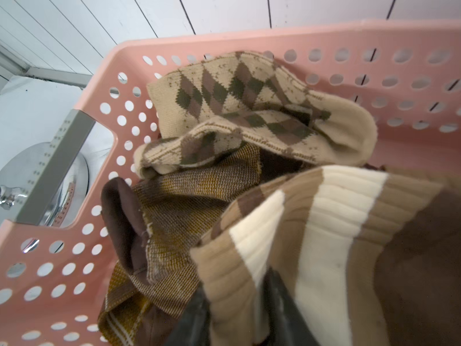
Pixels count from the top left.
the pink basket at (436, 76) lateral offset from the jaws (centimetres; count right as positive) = 10.4
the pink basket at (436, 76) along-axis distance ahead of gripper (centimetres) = 5.2
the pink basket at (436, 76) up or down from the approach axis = up
